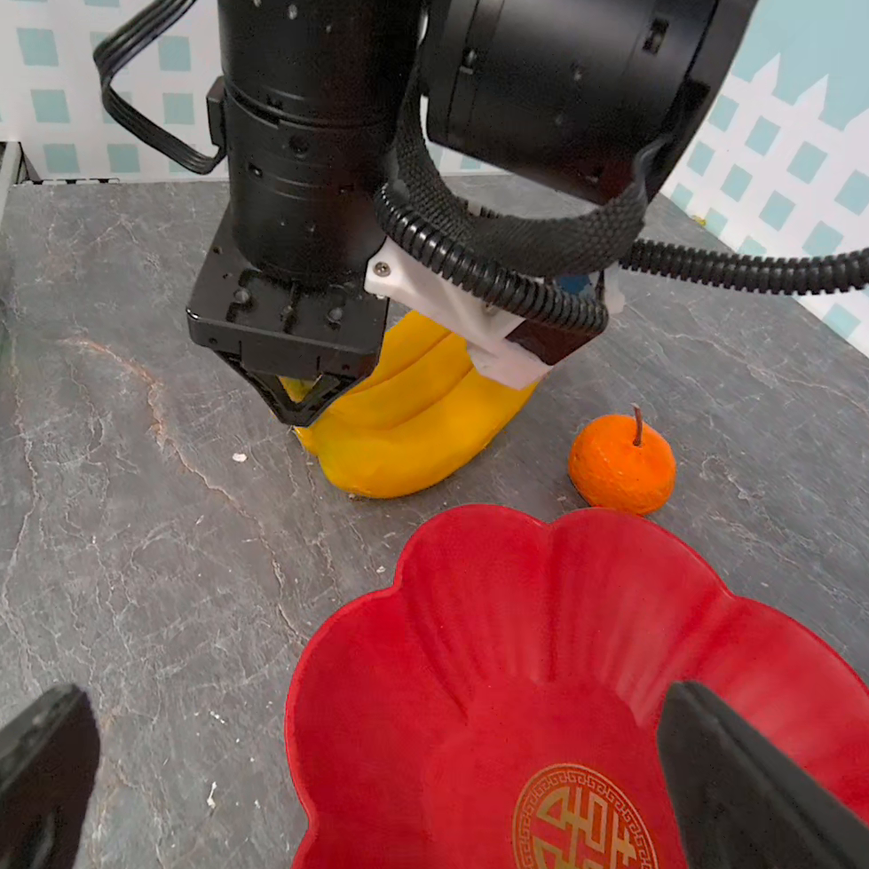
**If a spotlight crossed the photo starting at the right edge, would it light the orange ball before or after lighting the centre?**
before

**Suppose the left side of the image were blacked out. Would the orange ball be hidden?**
no

